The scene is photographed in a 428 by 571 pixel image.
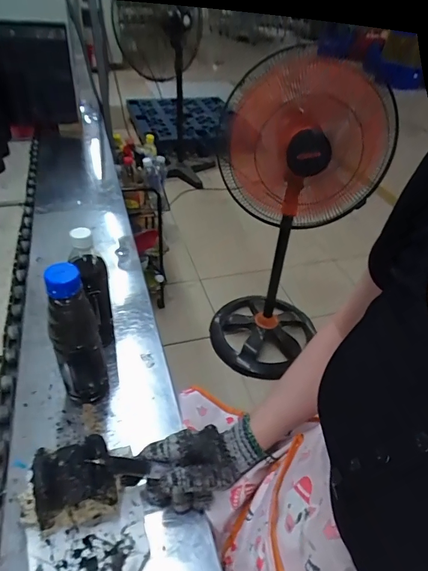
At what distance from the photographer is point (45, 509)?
389mm

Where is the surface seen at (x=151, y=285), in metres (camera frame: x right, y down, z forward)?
(-0.250, -0.001, 1.541)

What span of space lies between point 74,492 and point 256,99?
0.924 metres

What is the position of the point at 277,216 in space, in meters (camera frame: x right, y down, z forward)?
(0.229, -0.249, 1.385)

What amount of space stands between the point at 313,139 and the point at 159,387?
72.3 centimetres

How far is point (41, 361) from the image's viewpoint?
1.994ft

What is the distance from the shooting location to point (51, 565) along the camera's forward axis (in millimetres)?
412

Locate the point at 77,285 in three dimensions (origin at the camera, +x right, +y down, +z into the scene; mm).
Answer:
(-163, 0, 459)

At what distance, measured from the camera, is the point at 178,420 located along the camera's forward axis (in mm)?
565

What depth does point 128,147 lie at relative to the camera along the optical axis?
1.423m

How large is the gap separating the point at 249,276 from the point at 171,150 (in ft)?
3.732

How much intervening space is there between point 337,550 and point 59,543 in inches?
12.12

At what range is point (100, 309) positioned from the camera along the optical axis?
23.24 inches

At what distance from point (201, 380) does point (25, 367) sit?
1058 millimetres

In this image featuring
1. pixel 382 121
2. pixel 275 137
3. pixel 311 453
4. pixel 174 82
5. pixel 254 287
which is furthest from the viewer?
pixel 174 82

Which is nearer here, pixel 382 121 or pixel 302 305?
pixel 382 121

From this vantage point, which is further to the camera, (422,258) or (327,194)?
(327,194)

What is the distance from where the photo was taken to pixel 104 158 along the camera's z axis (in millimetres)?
1328

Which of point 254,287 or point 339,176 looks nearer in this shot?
point 339,176

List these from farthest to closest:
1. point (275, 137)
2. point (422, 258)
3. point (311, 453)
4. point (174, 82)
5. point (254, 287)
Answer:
1. point (174, 82)
2. point (254, 287)
3. point (275, 137)
4. point (311, 453)
5. point (422, 258)

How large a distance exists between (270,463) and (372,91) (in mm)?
952

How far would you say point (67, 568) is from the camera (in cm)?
41.0

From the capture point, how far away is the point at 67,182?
120.5cm
